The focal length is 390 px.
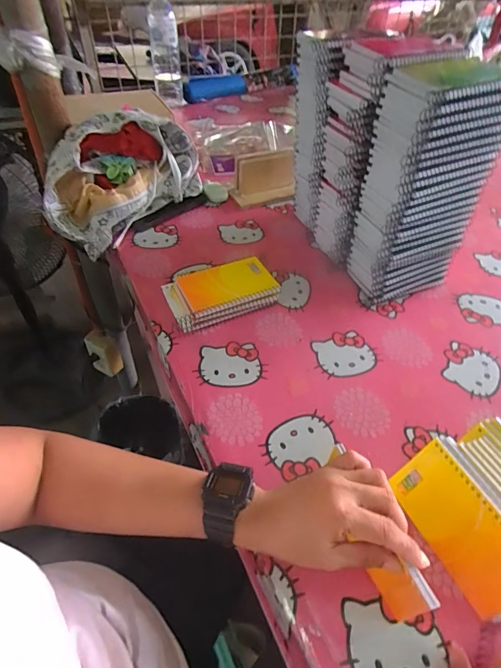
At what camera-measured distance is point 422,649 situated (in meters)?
0.32

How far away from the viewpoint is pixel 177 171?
2.478ft

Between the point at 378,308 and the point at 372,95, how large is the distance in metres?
0.28

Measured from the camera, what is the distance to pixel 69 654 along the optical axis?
244 millimetres

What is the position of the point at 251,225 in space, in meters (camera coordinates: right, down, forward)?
(0.002, -0.206, 0.745)

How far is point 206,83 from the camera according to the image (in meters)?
1.23

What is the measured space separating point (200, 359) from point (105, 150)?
473mm

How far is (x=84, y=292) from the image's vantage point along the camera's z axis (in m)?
0.94

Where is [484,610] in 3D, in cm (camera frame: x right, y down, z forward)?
(19.5, 23.1, 32.8)

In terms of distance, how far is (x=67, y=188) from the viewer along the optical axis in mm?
671

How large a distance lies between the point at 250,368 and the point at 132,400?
62.8 centimetres

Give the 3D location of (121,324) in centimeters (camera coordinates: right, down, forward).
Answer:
(-33.1, -2.4, 100.8)

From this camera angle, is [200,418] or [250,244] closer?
[200,418]

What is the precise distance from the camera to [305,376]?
0.50 meters

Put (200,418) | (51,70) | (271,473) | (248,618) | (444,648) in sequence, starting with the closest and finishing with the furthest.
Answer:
(444,648), (271,473), (200,418), (51,70), (248,618)

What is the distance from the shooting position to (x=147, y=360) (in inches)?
50.21

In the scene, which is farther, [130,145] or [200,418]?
[130,145]

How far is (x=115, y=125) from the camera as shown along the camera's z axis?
69.4 centimetres

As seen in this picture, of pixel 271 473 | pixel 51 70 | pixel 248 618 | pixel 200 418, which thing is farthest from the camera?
pixel 248 618

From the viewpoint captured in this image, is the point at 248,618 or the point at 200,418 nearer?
the point at 200,418

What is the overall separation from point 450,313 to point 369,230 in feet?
0.57

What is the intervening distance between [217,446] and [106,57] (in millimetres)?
1801

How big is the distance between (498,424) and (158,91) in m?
1.23
